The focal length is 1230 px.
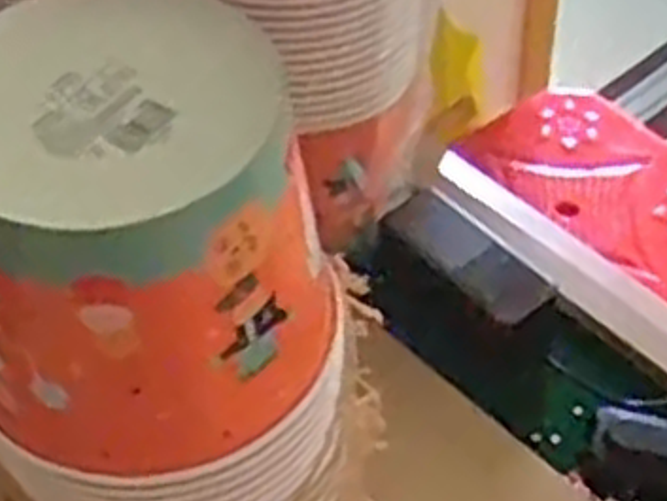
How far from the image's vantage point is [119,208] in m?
0.42

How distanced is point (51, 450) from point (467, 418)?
1.168ft

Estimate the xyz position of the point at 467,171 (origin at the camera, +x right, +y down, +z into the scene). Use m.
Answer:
(0.105, -0.062, 0.958)

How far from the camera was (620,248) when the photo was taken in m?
1.12

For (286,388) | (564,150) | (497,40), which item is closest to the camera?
(286,388)

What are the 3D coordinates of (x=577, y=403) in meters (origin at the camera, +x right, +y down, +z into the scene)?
(0.155, 0.097, 0.774)

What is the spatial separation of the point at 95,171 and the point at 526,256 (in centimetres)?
45.7

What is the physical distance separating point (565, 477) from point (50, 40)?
441 millimetres

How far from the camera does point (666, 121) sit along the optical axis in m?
2.40

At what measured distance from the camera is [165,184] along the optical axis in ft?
1.39

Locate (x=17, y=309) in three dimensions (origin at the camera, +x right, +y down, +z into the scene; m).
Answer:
(-0.111, 0.021, 0.434)

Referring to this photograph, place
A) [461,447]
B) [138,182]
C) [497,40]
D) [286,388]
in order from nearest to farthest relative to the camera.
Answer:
[138,182]
[286,388]
[461,447]
[497,40]

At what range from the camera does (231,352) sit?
0.46 meters

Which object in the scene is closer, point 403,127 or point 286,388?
point 286,388

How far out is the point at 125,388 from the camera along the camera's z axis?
450 millimetres

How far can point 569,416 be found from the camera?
30.34 inches

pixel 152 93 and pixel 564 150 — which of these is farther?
pixel 564 150

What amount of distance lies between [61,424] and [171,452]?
44 mm

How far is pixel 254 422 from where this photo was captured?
483mm

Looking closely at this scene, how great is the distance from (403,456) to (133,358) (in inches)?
13.65

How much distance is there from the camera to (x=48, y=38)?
1.532 ft

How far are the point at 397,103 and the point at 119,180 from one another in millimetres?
410

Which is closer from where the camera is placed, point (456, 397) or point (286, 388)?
point (286, 388)
